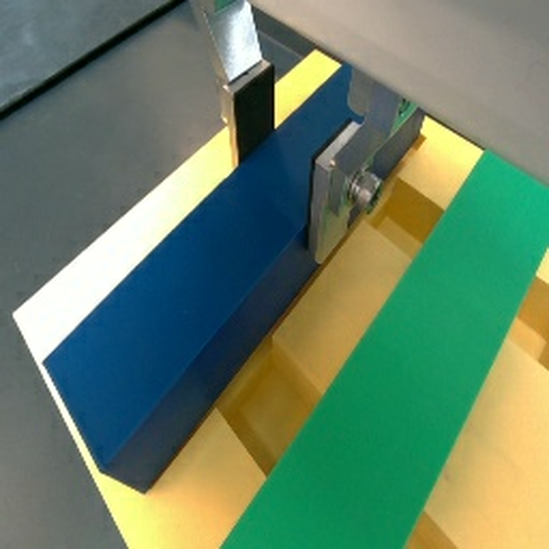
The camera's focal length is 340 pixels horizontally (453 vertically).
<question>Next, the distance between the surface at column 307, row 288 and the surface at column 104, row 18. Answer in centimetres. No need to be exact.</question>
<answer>34</answer>
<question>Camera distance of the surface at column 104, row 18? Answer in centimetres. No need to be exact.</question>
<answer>35</answer>
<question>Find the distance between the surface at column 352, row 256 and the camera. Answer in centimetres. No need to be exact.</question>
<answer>16</answer>
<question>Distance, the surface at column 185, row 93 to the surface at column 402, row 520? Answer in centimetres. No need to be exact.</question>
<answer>31</answer>
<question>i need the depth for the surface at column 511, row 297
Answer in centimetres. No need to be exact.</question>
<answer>12</answer>
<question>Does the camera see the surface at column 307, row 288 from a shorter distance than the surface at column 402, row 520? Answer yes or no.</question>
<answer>no</answer>
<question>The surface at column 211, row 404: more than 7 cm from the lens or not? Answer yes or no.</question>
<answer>yes</answer>
